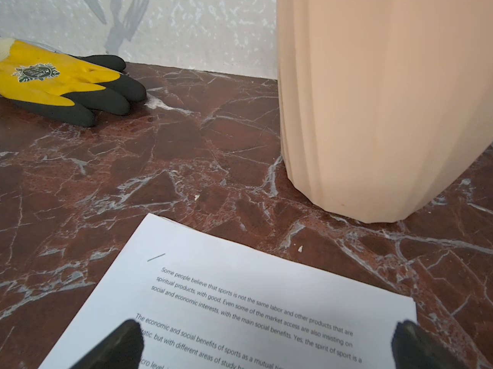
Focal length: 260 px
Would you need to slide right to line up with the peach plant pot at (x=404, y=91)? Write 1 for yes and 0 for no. 1
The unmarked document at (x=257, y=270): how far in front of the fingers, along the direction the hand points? Roughly 8.3 centimeters
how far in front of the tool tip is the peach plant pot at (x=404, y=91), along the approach Roughly 7.6 centimeters
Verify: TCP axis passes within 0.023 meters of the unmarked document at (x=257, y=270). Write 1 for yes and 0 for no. 0
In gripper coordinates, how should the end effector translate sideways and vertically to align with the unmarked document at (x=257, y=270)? 0.8 centimeters to the left, 5.3 centimeters down
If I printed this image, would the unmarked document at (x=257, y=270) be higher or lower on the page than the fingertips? Higher
